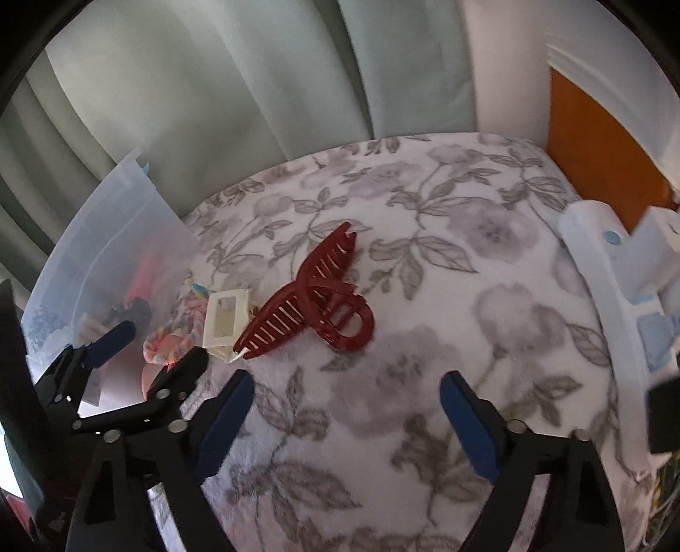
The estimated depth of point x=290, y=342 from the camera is 180 millimeters.
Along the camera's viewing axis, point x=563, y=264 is 134 millimeters out.
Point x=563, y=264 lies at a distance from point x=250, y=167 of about 374 millimeters.
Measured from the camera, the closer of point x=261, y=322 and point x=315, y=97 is point x=261, y=322.
